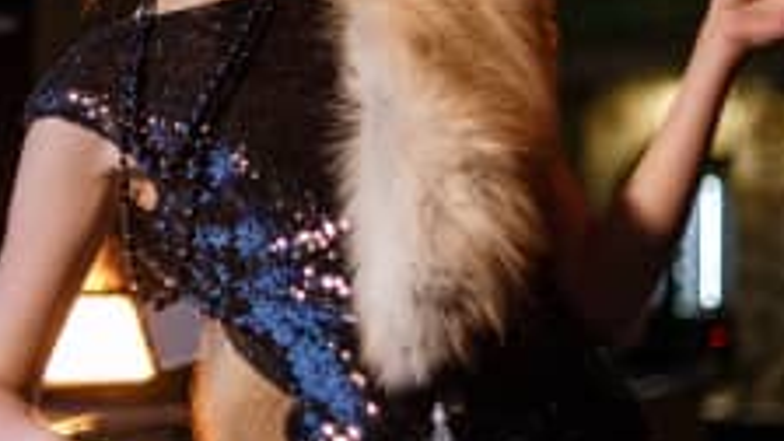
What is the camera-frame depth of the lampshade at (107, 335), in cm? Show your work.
Edges: (42, 375), (157, 374)
Real size across the view ~ 14.5 cm
Size in pixels = sqrt((157 - 42)**2 + (375 - 374)**2) = 115 px
Focal length ~ 2760 px
Depth = focal length * real size / size in pixels = 2760 * 14.5 / 115 = 348.0 cm
